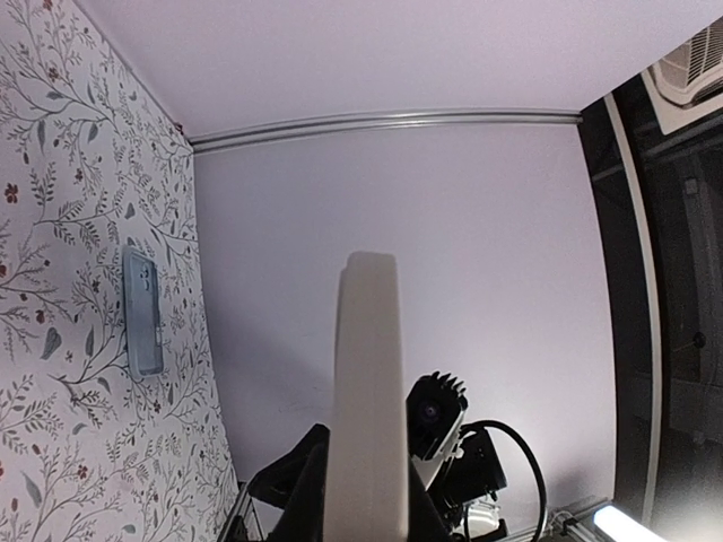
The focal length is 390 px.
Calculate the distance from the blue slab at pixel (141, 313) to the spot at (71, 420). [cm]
It's about 18.7 cm.
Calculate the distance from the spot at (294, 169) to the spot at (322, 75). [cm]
It's about 23.5 cm.
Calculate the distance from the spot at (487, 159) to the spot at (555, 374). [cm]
It's about 52.1 cm.
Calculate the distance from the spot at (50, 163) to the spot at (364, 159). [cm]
It's about 61.8 cm.
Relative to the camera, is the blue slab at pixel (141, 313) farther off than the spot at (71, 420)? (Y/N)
Y
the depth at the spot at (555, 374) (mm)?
Its depth is about 795 mm.
